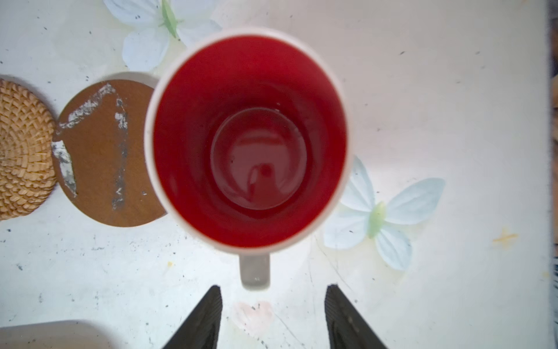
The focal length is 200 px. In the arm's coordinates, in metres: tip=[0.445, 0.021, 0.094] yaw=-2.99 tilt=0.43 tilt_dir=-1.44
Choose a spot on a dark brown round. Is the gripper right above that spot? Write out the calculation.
Dark brown round: at (99, 127)
Where the gripper would land: (271, 286)
Error right in the picture ≈ -0.135 m
Error up in the picture ≈ 0.090 m
Picture right, in the arm's axes = (cos(yaw), sin(yaw)) = (cos(-2.99), sin(-2.99)) = (-0.989, -0.151)
Picture up, in the arm's axes = (-sin(yaw), cos(yaw)) = (0.151, -0.989)
Move = error right × picture right + error up × picture up = -0.135 × (-0.989, -0.151) + 0.090 × (0.151, -0.989) = (0.147, -0.069) m
Goal = tip + move = (0.445, 0.021) + (0.147, -0.069) = (0.592, -0.048) m
Distance to move = √(0.147² + (-0.069)²) = 0.162 m
Lined up (within 0.02 m)? 0.162 ≥ 0.02, so no
